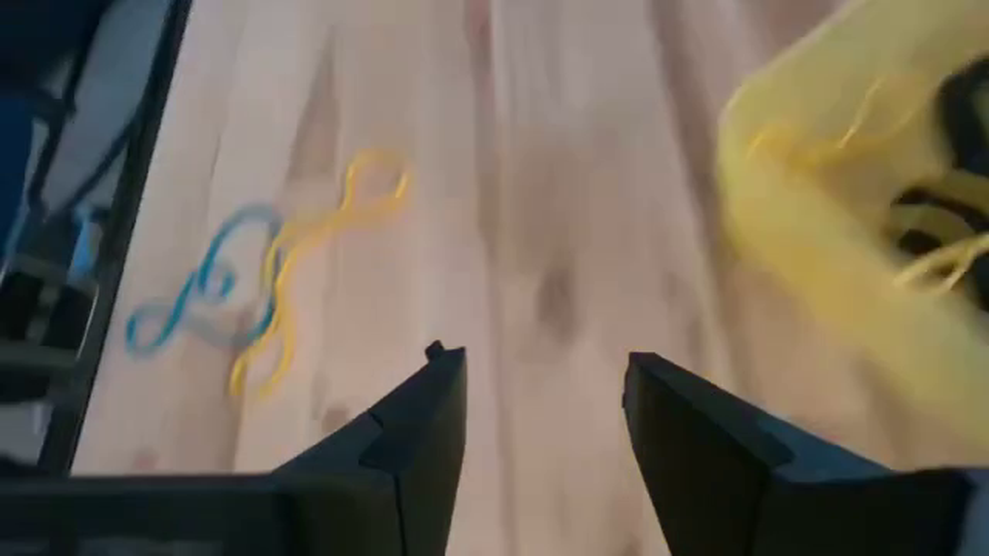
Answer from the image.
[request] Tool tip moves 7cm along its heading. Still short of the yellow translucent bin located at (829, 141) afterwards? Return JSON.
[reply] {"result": true}
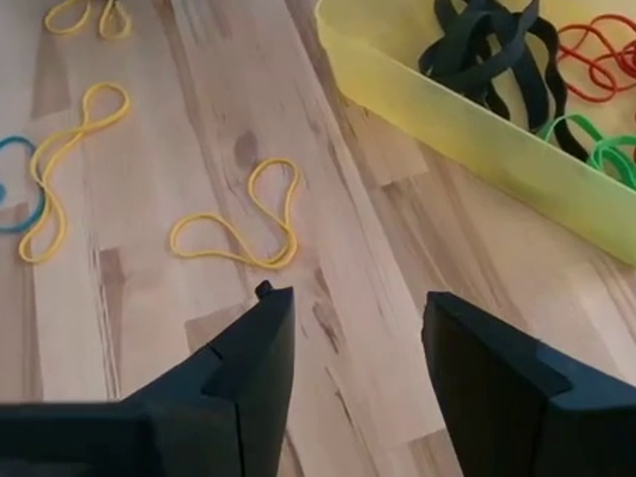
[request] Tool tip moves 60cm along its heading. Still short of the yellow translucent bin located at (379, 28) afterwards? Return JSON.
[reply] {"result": false}
